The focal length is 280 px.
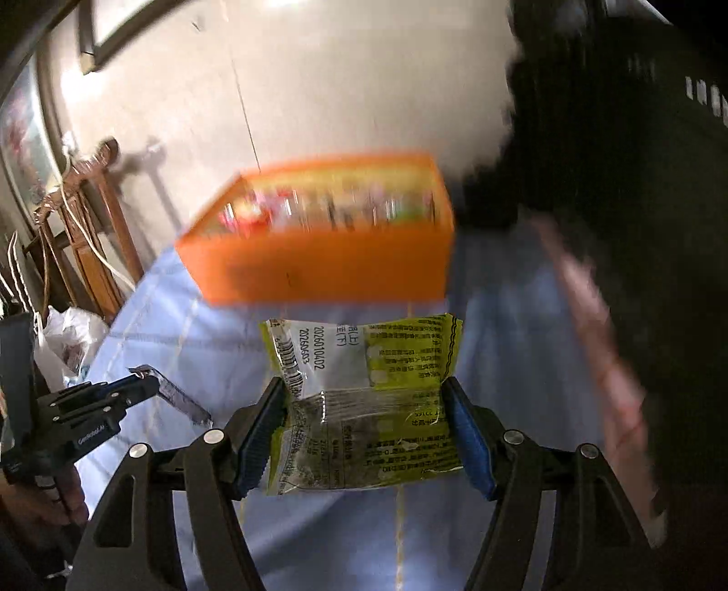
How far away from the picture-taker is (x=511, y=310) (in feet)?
1.035

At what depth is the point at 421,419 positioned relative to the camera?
3.98 inches

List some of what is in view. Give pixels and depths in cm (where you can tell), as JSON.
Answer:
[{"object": "yellow-green snack packet", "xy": [391, 364], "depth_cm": 10.9}, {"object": "orange box", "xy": [328, 268], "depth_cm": 30.2}, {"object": "light blue cloth", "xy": [496, 328], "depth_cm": 30.2}, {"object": "pink strip", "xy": [596, 328], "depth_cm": 27.6}, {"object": "dark mass", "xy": [614, 205]}, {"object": "plastic bag", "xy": [68, 337]}]

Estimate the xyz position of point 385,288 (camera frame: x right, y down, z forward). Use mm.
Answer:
(23, -23, 320)

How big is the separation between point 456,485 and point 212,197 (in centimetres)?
67.0

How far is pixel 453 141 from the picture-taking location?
407mm

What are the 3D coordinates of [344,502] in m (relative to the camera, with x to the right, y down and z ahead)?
(-0.018, 0.164, 0.198)

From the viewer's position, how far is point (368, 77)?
0.336m

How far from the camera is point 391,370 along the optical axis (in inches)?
4.24

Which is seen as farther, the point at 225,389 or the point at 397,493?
the point at 225,389

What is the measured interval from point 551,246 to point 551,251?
14 mm

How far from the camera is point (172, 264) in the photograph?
463 millimetres

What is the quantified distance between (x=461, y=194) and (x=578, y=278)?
9.88 inches

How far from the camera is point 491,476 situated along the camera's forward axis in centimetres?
6.1

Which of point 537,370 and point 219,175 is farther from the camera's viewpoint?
point 219,175

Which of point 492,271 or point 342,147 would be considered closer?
point 492,271

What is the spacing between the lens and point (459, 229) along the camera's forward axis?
1.438 feet
